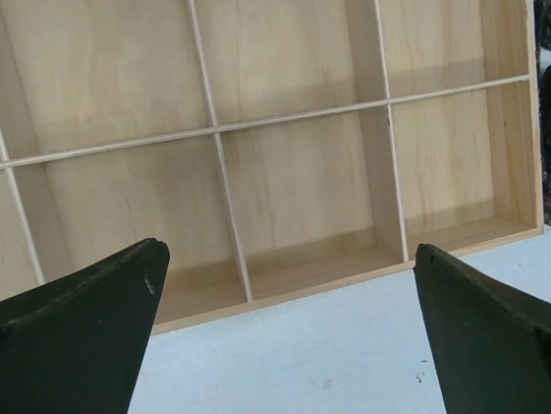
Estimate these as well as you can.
measured depth of pixel (0,209) - 276 mm
pixel (506,164) depth estimate - 319 mm
lens-to-pixel (525,53) distance - 278 mm
pixel (0,209) to pixel (506,164) dist - 357 mm
pixel (339,269) observed depth - 292 mm
distance camera to pixel (178,407) - 324 mm
camera-to-pixel (129,363) distance - 124 mm
pixel (415,183) z-depth - 325 mm
